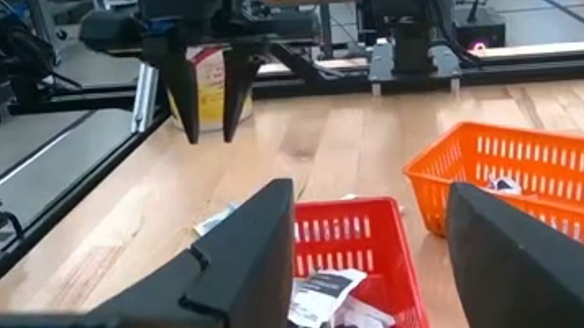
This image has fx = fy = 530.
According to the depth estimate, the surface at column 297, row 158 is 61.6 cm from the camera.
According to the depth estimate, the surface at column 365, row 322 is 33.4 cm from the camera.
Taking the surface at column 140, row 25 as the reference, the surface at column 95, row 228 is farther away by 12.4 cm.
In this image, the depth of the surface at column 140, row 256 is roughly 46.9 cm.
